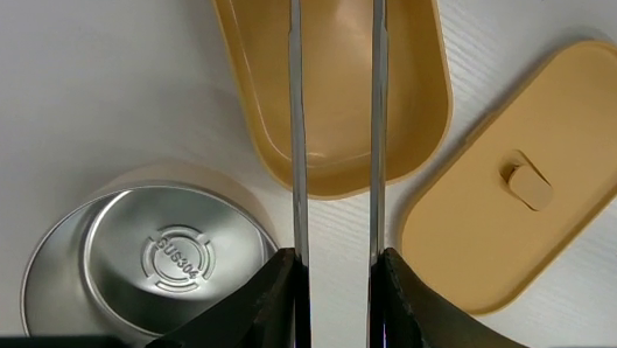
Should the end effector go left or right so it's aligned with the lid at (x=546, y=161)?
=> right
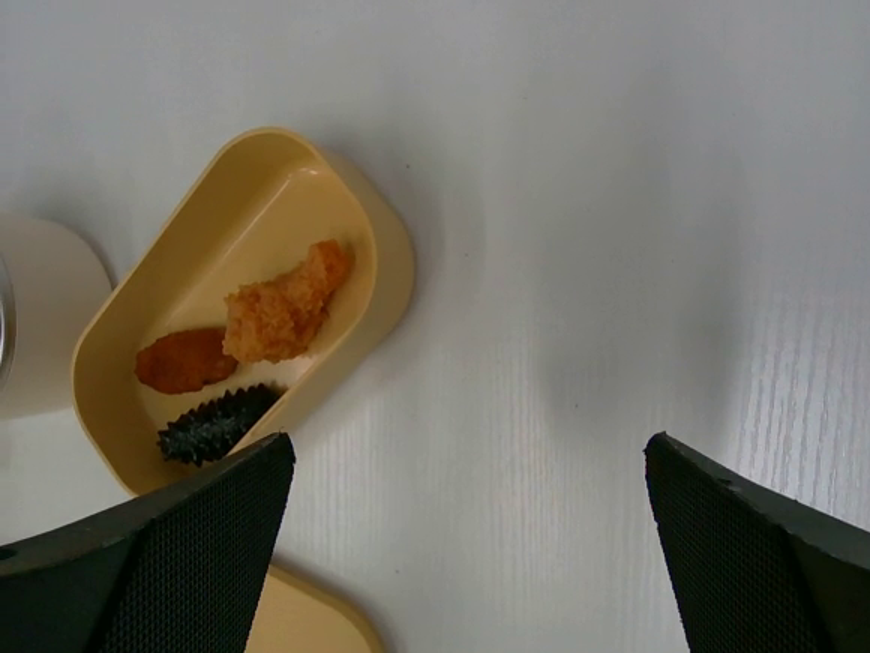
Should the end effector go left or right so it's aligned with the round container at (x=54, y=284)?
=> left
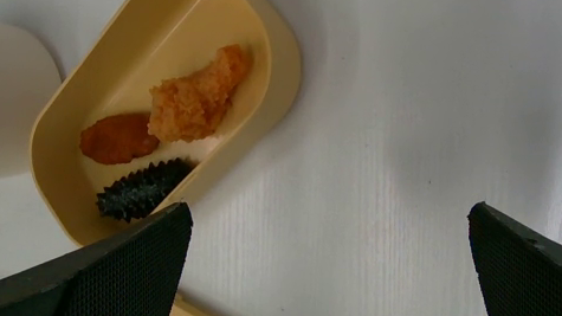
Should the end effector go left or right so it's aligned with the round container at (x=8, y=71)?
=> left
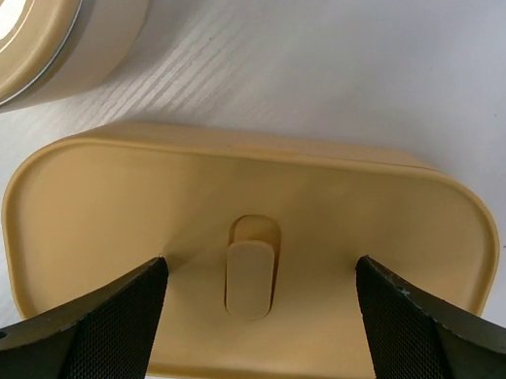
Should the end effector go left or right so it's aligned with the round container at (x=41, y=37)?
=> left
